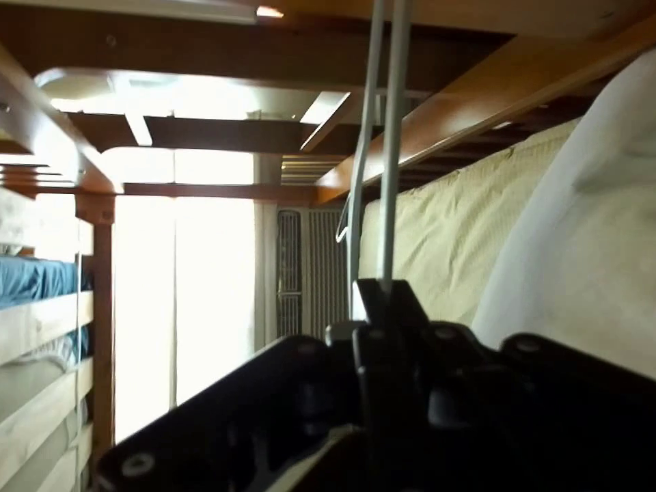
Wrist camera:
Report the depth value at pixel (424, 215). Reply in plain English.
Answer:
Seen from the camera, pixel (424, 215) lies at a depth of 920 millimetres.
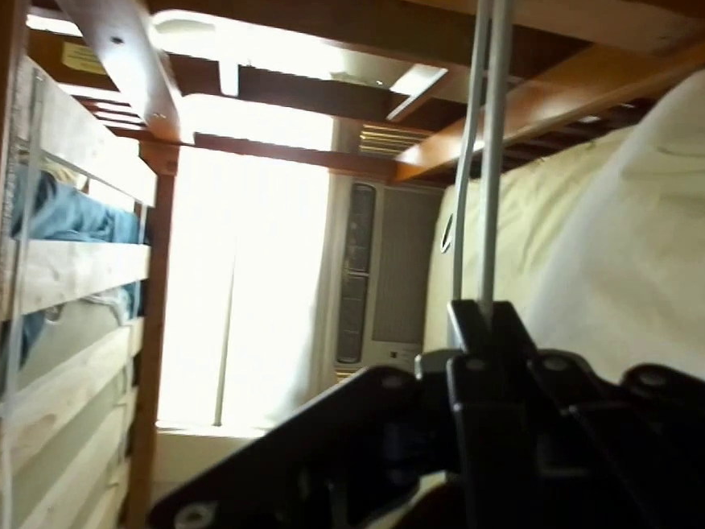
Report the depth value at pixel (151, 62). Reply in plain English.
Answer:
Seen from the camera, pixel (151, 62) lies at a depth of 746 millimetres.
